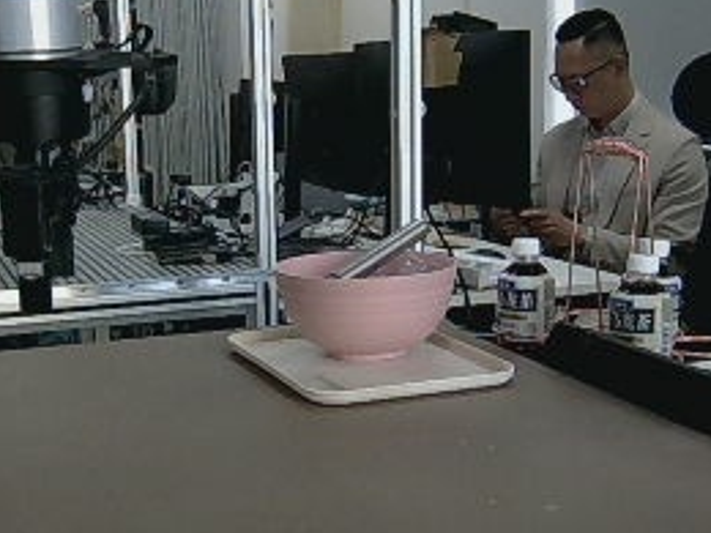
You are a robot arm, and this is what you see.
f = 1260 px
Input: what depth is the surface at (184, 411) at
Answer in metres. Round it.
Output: approximately 1.15 m
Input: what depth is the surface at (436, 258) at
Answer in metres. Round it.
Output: approximately 1.41 m
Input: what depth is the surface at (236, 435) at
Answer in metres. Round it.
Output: approximately 1.07 m
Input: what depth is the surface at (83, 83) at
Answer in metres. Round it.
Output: approximately 0.80 m
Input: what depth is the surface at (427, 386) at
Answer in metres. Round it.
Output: approximately 1.19 m
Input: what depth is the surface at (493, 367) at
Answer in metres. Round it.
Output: approximately 1.26 m
